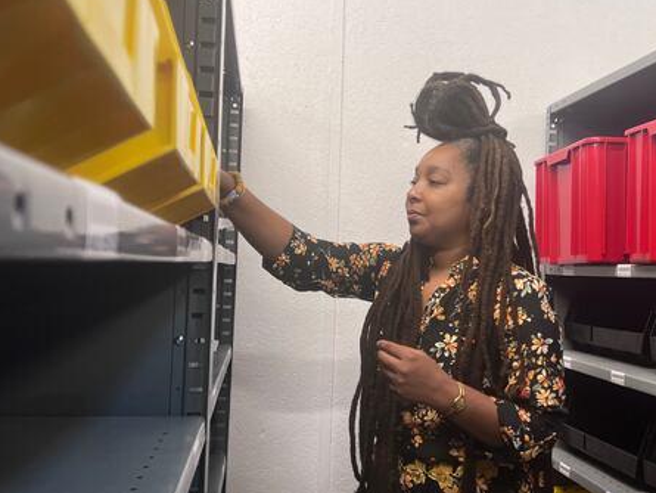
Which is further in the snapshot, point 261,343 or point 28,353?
point 261,343

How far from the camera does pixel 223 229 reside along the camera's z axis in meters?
1.80

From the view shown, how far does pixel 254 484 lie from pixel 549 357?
1331 millimetres

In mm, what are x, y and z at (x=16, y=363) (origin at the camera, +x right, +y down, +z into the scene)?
(-489, 185, 1131)

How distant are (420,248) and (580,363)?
743 millimetres

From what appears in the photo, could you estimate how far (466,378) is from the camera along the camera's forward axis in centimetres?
141

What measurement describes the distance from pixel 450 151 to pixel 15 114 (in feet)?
4.21

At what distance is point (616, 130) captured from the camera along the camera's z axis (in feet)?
7.93

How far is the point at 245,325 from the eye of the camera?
2.36m

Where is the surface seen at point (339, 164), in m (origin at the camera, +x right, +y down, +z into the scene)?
(0.04, -0.28, 2.42)

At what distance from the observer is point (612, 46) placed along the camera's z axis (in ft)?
8.38

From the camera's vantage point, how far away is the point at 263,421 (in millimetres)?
2350

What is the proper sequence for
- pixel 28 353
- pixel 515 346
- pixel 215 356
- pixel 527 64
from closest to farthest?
pixel 28 353, pixel 515 346, pixel 215 356, pixel 527 64

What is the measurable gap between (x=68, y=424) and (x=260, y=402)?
1296 mm

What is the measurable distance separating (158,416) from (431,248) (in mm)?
756

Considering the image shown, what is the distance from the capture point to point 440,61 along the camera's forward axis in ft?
8.13

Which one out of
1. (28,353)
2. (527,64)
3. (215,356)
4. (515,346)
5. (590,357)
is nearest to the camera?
(28,353)

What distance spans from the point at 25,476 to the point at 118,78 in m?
0.68

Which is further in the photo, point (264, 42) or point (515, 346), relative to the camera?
point (264, 42)

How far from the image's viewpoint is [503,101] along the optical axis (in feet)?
8.25

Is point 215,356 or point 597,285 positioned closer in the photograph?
point 215,356

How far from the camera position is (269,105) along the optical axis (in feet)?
7.87

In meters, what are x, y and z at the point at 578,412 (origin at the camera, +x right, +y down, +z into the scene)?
(0.81, 0.53, 2.23)
